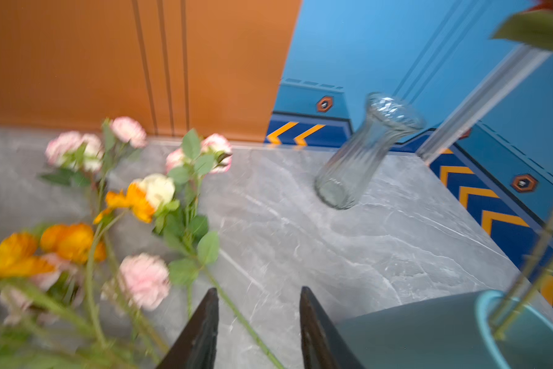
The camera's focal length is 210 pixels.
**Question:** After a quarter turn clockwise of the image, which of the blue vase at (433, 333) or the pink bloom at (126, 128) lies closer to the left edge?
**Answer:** The blue vase.

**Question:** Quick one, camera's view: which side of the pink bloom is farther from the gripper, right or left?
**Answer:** Left.

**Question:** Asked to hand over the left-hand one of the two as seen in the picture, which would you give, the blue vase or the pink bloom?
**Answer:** The pink bloom.

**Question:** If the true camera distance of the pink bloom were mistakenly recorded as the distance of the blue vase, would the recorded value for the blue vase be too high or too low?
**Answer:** Too high.

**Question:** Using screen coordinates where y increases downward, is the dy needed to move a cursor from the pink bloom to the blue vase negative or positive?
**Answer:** Positive.

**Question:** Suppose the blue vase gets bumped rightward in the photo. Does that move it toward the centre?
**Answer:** No.

